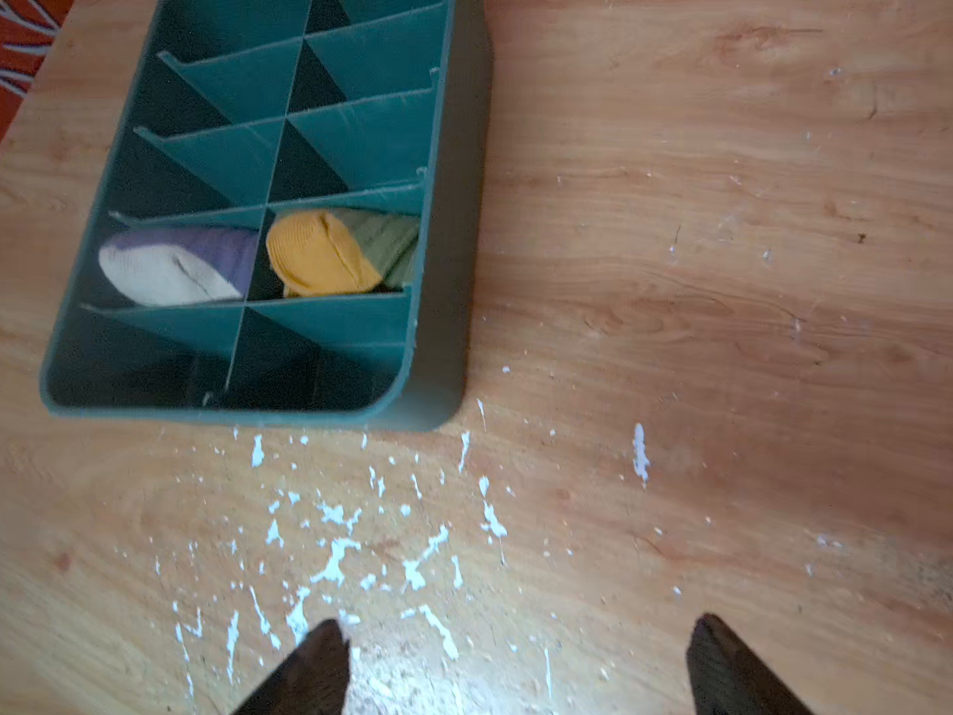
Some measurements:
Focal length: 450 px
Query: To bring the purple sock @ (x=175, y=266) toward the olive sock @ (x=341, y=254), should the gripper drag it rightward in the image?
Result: Yes.
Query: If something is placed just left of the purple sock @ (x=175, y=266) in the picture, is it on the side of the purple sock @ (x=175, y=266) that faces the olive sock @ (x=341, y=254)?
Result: No.
